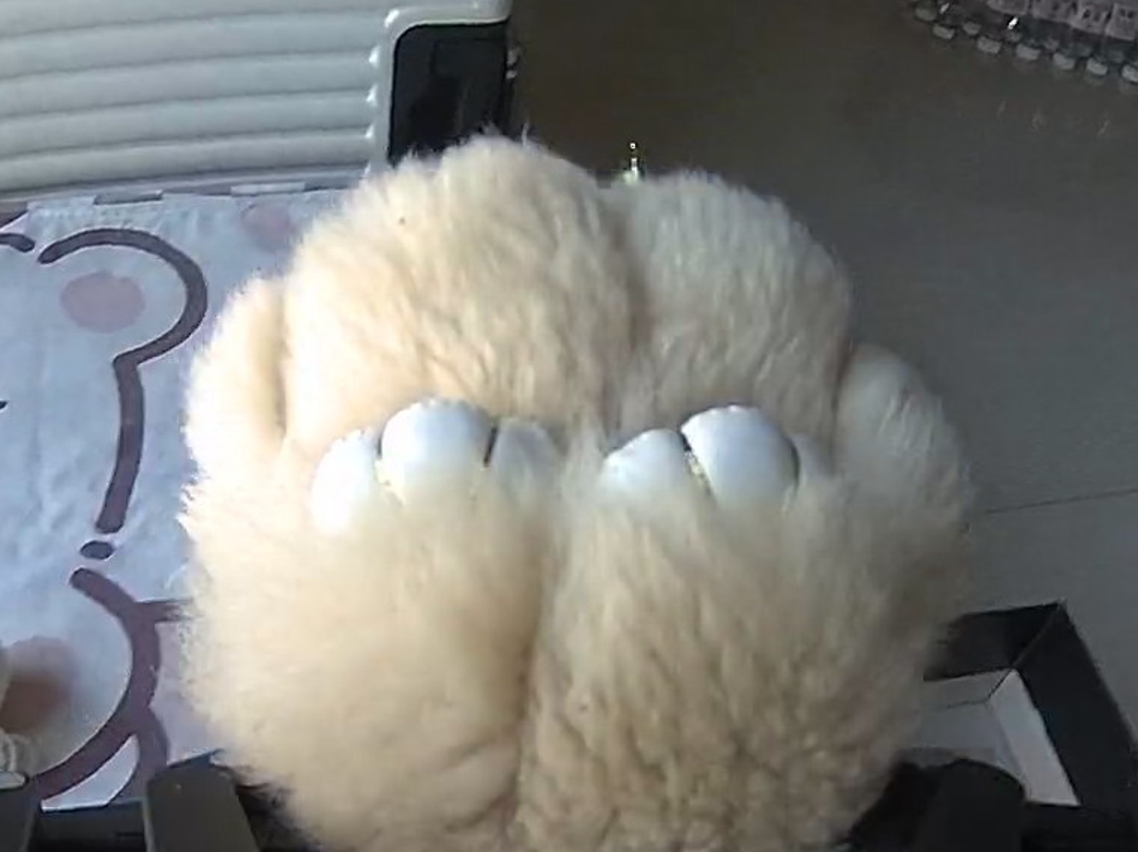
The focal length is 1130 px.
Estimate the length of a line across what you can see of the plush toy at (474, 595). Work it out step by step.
Actual size ≈ 7.9 cm
Edges: (192, 601), (958, 587)
Size in the image = √((958 − 192)² + (601 − 587)²) = 766 px
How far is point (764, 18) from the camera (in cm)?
131.3
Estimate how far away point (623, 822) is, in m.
0.10
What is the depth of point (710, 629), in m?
0.10
